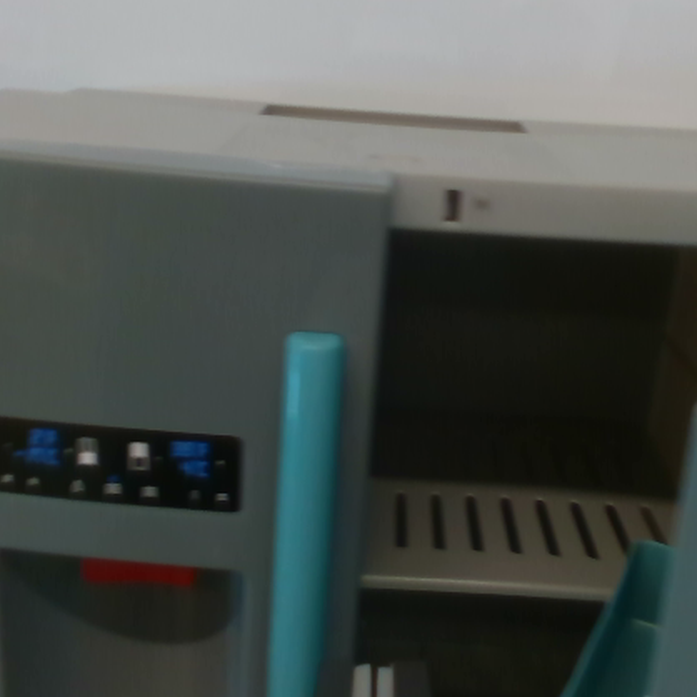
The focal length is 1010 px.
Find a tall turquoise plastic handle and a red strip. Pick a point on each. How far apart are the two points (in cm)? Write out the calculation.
Tall turquoise plastic handle: at (302, 537), depth ≈ 33.1 cm
Red strip: at (137, 574), depth ≈ 38.3 cm
Difference in the image plane ≈ 6.9 cm
Depth difference = 38.3 - 33.1 = 5.2 cm
Straight-line distance = sqrt(difference in the image plane^2 + depth difference^2) = sqrt(6.9^2 + 5.2^2) = 8.6 cm
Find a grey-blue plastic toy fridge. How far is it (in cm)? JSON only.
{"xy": [387, 189], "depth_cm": 31.6}
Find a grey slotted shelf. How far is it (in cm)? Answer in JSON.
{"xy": [511, 532], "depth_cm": 47.1}
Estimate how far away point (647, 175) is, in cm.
36.1
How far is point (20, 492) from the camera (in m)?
0.346
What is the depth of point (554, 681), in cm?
42.2
